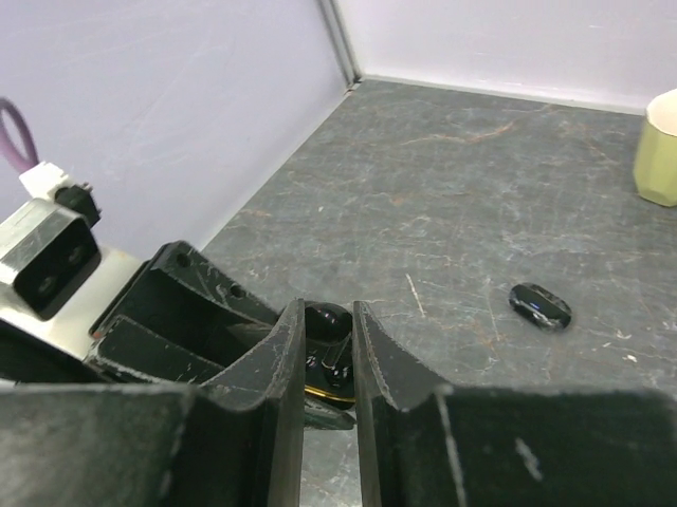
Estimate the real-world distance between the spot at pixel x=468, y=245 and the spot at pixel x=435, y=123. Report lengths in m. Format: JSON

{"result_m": 0.271}

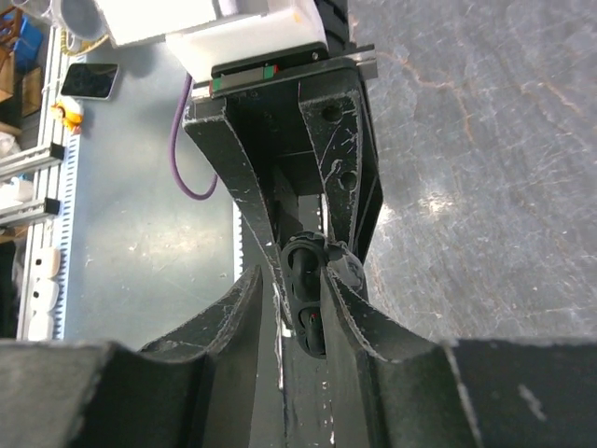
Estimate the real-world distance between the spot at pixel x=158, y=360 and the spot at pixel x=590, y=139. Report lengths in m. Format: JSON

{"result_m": 0.461}

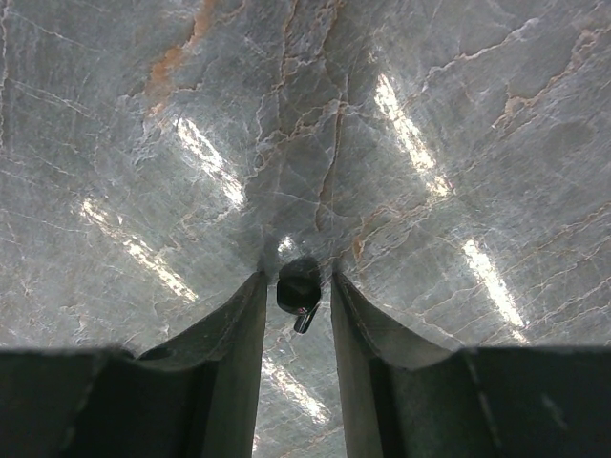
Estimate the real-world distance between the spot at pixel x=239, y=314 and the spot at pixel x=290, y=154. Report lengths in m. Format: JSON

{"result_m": 0.055}

